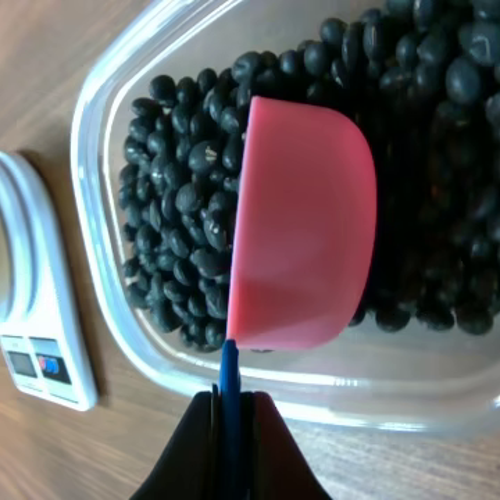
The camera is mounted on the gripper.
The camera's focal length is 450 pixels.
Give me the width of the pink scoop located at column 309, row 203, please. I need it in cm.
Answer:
3.5 cm.
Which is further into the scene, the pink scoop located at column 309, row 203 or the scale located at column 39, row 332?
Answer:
The scale.
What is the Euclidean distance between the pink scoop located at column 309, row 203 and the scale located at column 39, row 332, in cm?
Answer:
32.4 cm.
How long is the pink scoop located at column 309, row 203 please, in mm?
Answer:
63 mm.
